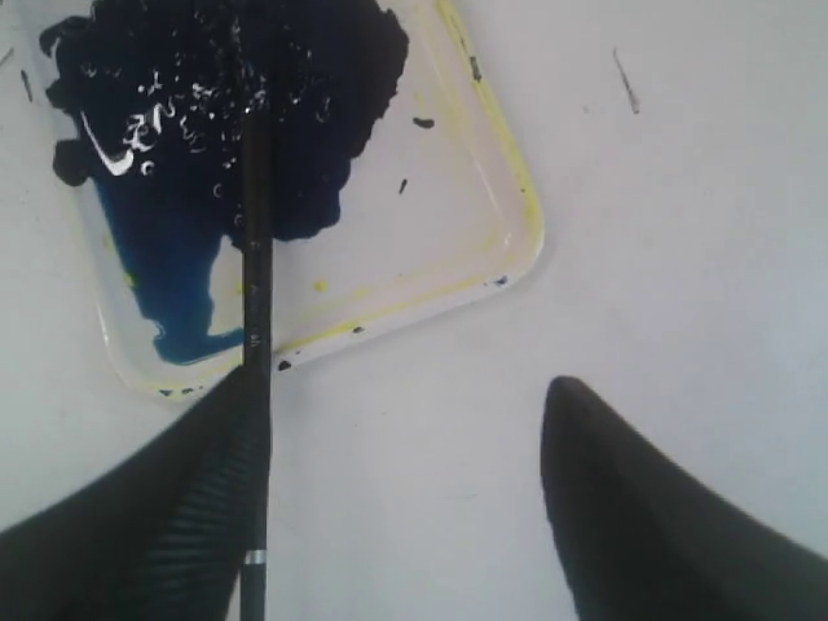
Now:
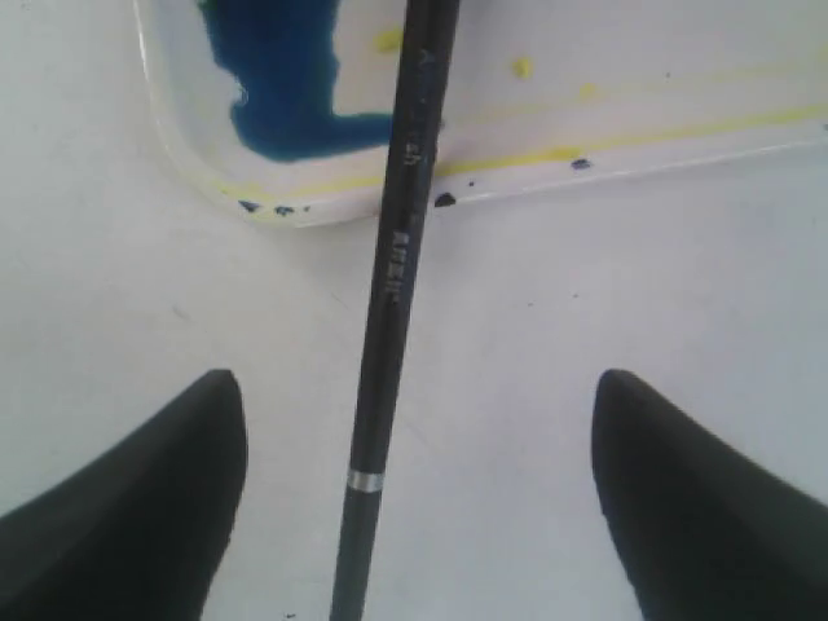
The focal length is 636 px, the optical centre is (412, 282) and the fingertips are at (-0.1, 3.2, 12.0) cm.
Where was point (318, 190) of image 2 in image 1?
[207, 375]
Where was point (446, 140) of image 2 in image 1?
[280, 332]
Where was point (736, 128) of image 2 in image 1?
[445, 293]
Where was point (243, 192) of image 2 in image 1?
[162, 385]
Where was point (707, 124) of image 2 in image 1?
[427, 295]
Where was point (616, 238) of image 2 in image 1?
[393, 370]
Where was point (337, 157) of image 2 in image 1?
[217, 354]
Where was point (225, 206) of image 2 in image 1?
[150, 395]
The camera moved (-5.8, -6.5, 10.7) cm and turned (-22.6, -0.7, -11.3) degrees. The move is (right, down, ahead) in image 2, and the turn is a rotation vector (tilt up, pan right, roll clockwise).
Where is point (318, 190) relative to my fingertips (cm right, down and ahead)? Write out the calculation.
Same point in image 1: (207, 375)
Lens distortion: small
Corrected for the turn = (207, 375) rotated by (22.6, 0.7, 11.3) degrees = (220, 79)
Parallax in y = 79 - 190 = -111 px
Pixels from centre = 79 - 282 = -203 px
Depth = (focal length · move down - pixels from centre · move ahead) / parallax = (636 · (-6.5) - (-203) · 10.7) / (-111) = (-4134 - (-2172.1)) / (-111) = -1961.9 / (-111) = 17.7 cm
Right of the camera = (x - centre x) · depth / focal length = (318 - 412) · 17.7 / 636 = -2.6 cm
Down from the camera = (y - centre y) · depth / focal length = (190 - 282) · 17.7 / 636 = -2.6 cm
From the fingertips = (right, down, depth) - fingertips = (-2.6, -2.6, 17.7) - (-0.1, 3.2, 12.0) = (-2.5, -5.8, 5.7) cm
Would the fingertips close on that exact spot? no
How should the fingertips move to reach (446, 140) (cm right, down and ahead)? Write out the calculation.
Same point in image 1: (280, 332)
Lens distortion: small
Corrected for the turn = (280, 332) rotated by (22.6, 0.7, 11.3) degrees = (299, 47)
Parallax in x = 299 - 446 = -147 px
Pixels from centre = 299 - 412 = -113 px
Depth = (focal length · move right - pixels from centre · move ahead) / parallax = (636 · (-5.8) - (-113) · 10.7) / (-147) = (-3688.8 - (-1209.1)) / (-147) = -2479.7 / (-147) = 16.9 cm
Right of the camera = (x - centre x) · depth / focal length = (446 - 412) · 16.9 / 636 = 0.9 cm
Down from the camera = (y - centre y) · depth / focal length = (140 - 282) · 16.9 / 636 = -3.8 cm
From the fingertips = (right, down, depth) - fingertips = (0.9, -3.8, 16.9) - (-0.1, 3.2, 12.0) = (1.0, -7.0, 4.9) cm
Would the fingertips close on that exact spot? no
